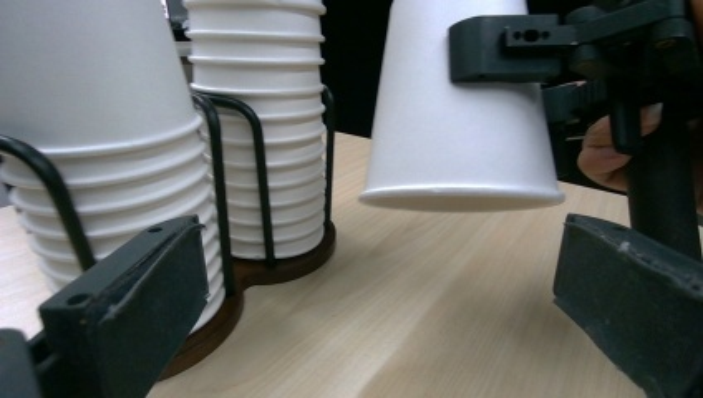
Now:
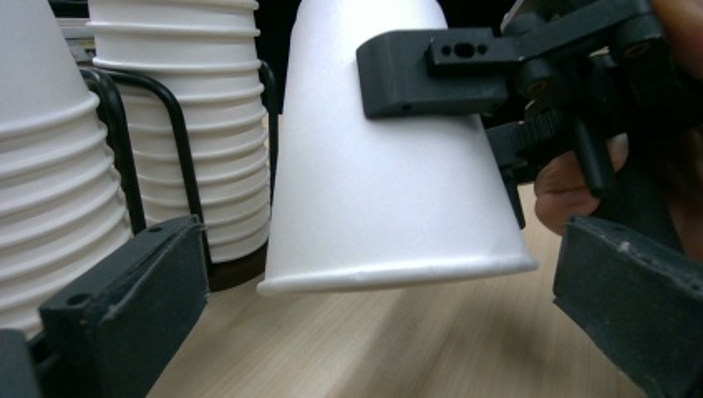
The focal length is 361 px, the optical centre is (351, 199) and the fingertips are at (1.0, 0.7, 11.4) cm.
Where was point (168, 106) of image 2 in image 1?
[251, 122]
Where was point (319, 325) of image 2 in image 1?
[369, 315]
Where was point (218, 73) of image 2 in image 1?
[290, 96]
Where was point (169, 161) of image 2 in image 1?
[249, 169]
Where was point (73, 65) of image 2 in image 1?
[187, 91]
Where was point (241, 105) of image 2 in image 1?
[306, 123]
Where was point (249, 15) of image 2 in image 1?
[316, 48]
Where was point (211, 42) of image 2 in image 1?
[286, 69]
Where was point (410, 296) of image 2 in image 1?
[457, 283]
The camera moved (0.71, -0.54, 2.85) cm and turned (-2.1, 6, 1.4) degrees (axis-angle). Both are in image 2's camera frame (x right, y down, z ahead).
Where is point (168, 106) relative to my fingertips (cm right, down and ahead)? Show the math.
Match in image 1: (251, 122)
Lens distortion: small
With the camera's turn undone = (251, 122) rotated by (2.1, -6, -1.4) degrees = (206, 108)
Parallax in x = 206 − 168 = 38 px
Pixels from centre = 206 − 351 = -145 px
Depth = (focal length × move right − pixels from centre × move ahead) ÷ parallax = (361 × 0.71 − (-145) × 2.85) ÷ 38 = (256.31 − (-413.25)) ÷ 38 = 669.56 ÷ 38 = 17.6 cm
Right of the camera = (x − centre x) × depth ÷ focal length = (168 − 351) × 17.6 ÷ 361 = -8.9 cm
Down from the camera = (y − centre y) × depth ÷ focal length = (106 − 199) × 17.6 ÷ 361 = -4.5 cm
Offset = (right, down, depth) − fingertips = (-8.9, -4.5, 17.6) − (1.0, 0.7, 11.4) = (-9.9, -5.2, 6.2) cm
Between the fingers? no
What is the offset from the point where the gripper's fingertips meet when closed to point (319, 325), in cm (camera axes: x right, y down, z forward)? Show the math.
Match in image 1: (369, 315)
Lens distortion: small
With the camera's turn undone = (369, 315) rotated by (2.1, -6, -1.4) degrees = (334, 301)
Parallax in y = 301 − 325 = -24 px
Pixels from centre = 301 − 199 = 102 px
Depth = (focal length × move down − pixels from centre × move ahead) ÷ parallax = (361 × (-0.54) − 102 × 2.85) ÷ (-24) = (-194.94 − 290.7) ÷ (-24) = -485.64 ÷ (-24) = 20.2 cm
Right of the camera = (x − centre x) × depth ÷ focal length = (319 − 351) × 20.2 ÷ 361 = -1.8 cm
Down from the camera = (y − centre y) × depth ÷ focal length = (325 − 199) × 20.2 ÷ 361 = 7.1 cm
Offset = (right, down, depth) − fingertips = (-1.8, 7.1, 20.2) − (1.0, 0.7, 11.4) = (-2.8, 6.4, 8.8) cm
Between the fingers? no
